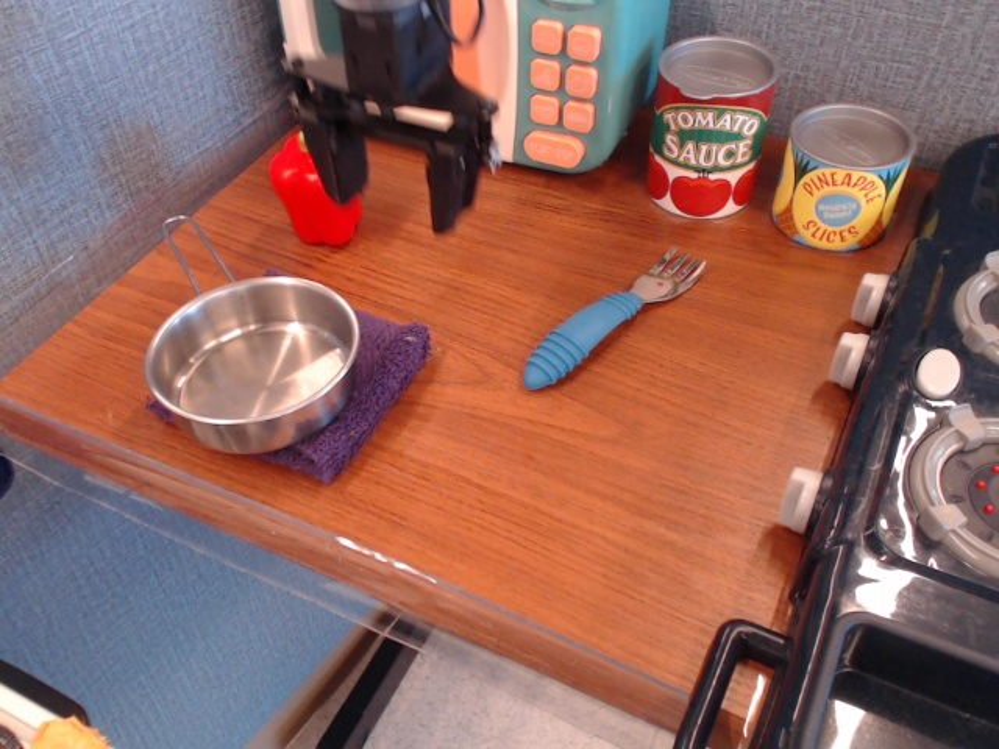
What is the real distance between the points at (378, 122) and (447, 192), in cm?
4.5
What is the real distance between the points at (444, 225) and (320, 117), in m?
0.07
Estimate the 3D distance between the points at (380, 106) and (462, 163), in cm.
4.1
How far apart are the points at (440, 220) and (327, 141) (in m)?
0.06
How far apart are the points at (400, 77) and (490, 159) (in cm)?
5.1
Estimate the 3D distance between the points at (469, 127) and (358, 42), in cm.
5.6
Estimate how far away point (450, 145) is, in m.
0.40
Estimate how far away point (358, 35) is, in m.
0.38
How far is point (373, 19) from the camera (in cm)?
37.2
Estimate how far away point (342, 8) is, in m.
0.36
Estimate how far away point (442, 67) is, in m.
0.41
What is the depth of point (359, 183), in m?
0.46
